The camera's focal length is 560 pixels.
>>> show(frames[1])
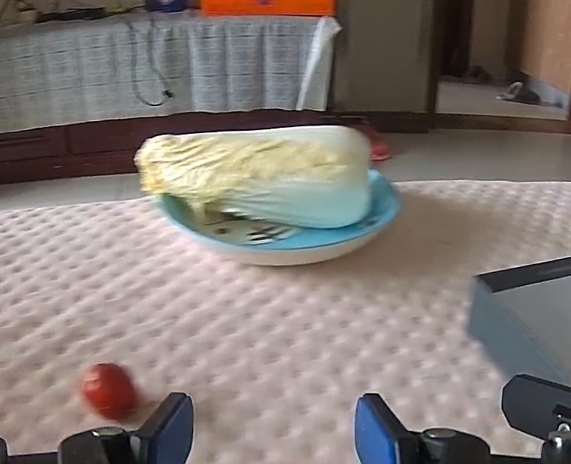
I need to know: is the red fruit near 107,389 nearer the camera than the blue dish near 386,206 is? yes
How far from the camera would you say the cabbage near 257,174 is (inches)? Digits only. 17.5
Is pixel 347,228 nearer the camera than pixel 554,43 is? yes
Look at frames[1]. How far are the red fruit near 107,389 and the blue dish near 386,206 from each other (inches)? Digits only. 11.3
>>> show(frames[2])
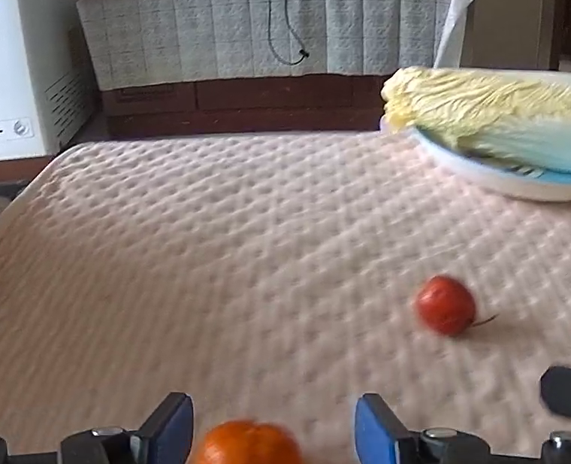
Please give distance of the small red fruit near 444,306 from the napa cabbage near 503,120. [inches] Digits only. 8.6
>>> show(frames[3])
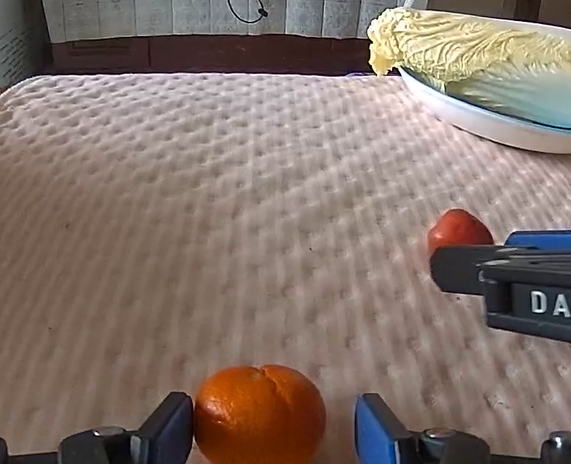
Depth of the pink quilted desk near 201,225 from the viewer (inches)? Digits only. 11.0
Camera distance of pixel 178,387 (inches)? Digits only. 7.5
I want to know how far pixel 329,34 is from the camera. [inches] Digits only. 66.3
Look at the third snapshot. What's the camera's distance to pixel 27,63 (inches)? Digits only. 68.6
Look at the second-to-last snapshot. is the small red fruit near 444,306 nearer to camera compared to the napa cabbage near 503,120 yes
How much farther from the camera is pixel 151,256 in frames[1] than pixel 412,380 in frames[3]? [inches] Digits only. 9.7
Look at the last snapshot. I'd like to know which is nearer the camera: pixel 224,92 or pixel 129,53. pixel 224,92
